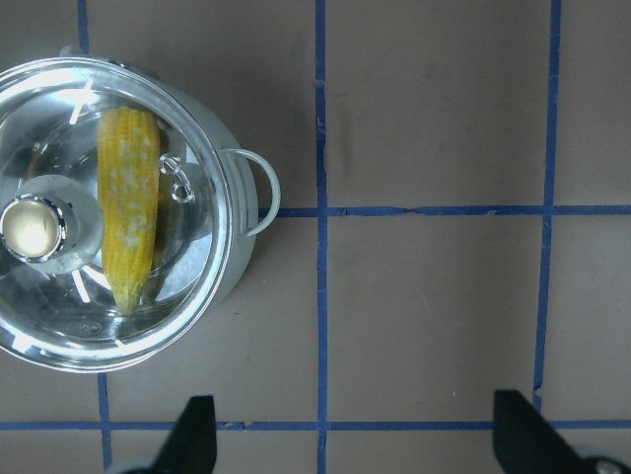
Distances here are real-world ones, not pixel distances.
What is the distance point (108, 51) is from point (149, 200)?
0.182 meters

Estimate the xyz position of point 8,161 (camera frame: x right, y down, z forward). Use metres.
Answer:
(-0.266, -0.065, 0.392)

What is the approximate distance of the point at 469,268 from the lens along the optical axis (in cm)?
48.5

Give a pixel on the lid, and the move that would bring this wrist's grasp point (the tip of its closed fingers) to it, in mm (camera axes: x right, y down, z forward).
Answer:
(197,297), offset (-107, -9, 206)

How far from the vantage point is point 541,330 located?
0.492m

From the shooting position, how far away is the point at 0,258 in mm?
381

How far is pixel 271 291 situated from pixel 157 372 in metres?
0.157

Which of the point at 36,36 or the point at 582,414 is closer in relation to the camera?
the point at 36,36

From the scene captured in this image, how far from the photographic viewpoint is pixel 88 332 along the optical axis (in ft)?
1.283

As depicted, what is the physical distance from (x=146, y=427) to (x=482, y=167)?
0.462 meters

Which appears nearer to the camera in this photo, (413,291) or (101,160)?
(101,160)

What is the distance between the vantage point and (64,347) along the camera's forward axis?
14.67 inches

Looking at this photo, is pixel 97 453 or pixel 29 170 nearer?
pixel 29 170

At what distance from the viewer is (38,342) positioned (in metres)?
0.372

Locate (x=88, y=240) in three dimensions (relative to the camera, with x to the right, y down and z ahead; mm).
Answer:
(-158, 2, 316)

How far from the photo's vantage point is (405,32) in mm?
458

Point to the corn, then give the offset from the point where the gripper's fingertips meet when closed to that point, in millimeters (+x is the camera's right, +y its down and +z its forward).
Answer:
[129,216], offset (-172, -75, 232)

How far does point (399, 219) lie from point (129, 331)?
28.0 centimetres

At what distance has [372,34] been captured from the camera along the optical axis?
18.06 inches
